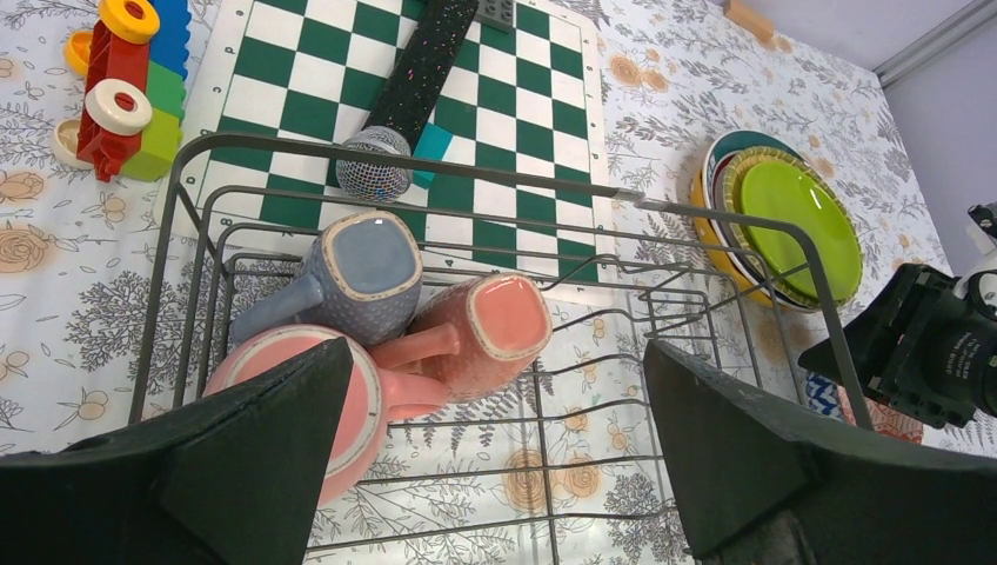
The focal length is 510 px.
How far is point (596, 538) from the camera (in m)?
0.344
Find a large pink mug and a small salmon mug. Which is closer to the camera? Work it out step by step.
Large pink mug: at (358, 432), depth ≈ 18.7 cm
Small salmon mug: at (494, 330), depth ≈ 24.2 cm
Comparison: 18.7 < 24.2
Answer: large pink mug
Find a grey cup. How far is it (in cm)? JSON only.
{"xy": [359, 277], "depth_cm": 22.3}
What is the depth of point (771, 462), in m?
0.079
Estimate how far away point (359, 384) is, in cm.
19.4
